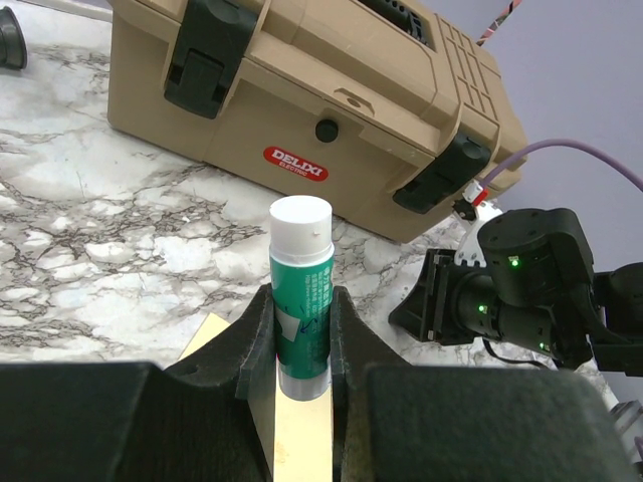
As the crow flies, the small white cap at (x=299, y=218) to the glue stick at (x=302, y=250) is 0.9 cm.
The real-world width of the glue stick is close to 1.7 cm.
A grasp on the small white cap at (x=299, y=218) requires a jaw opening of about 1.6 cm.
